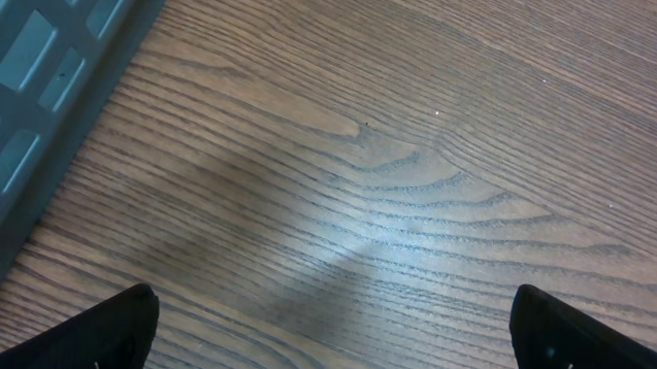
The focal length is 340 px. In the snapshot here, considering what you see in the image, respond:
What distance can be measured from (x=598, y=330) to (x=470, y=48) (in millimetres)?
198

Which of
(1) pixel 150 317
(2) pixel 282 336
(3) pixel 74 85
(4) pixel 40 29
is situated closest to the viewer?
(1) pixel 150 317

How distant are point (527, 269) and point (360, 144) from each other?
0.409ft

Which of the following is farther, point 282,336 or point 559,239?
point 559,239

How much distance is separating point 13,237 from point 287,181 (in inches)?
5.16

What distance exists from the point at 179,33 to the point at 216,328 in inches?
6.62

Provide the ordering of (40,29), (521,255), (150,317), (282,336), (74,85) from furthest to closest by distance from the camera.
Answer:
(521,255)
(282,336)
(74,85)
(40,29)
(150,317)

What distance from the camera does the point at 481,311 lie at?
0.190 meters

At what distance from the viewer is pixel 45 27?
0.378 ft

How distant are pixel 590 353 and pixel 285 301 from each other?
0.138 meters

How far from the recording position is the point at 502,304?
0.192 m

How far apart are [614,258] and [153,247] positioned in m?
0.272

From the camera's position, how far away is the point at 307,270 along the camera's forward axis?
0.182 meters

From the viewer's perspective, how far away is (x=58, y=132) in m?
0.146

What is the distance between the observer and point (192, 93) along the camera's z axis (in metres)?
0.192

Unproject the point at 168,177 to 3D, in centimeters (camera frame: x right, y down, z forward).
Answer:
(-8.7, -0.4, 18.2)

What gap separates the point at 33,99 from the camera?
0.122 metres

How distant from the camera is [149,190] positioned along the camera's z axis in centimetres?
18.0

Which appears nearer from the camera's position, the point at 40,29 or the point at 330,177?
the point at 40,29

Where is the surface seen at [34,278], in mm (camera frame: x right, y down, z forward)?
(-146, 47, 165)

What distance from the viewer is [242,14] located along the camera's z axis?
20.4 centimetres

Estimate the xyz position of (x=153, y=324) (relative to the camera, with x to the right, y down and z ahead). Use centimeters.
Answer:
(-5.1, 4.1, 9.6)
